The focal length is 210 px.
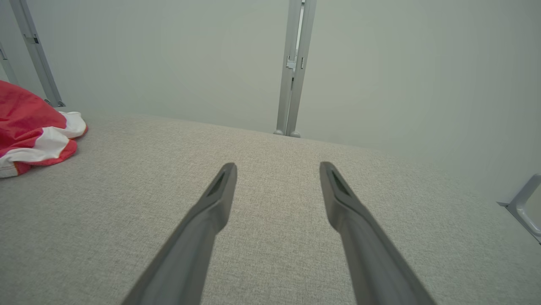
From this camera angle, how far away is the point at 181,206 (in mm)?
253

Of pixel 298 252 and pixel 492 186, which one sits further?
pixel 492 186

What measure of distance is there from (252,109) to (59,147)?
563mm

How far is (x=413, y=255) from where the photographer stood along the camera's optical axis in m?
0.230

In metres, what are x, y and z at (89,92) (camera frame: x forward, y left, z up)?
(0.859, 0.765, 0.248)

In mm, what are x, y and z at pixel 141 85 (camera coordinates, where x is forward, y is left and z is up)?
(808, 505, 258)

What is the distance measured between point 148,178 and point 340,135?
66.7 cm

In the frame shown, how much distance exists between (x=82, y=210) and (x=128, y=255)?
0.094 m

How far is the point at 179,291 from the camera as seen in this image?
54 mm

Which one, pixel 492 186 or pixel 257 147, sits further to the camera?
pixel 492 186

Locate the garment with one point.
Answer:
(30, 127)

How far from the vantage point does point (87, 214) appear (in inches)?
9.13

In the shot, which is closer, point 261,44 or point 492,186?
point 261,44

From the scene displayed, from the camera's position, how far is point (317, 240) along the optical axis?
23.3 centimetres

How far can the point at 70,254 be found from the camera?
19.5 cm

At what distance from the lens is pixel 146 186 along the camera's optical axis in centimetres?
27.7

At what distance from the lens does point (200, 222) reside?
0.073 meters

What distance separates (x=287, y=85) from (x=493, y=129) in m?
0.715
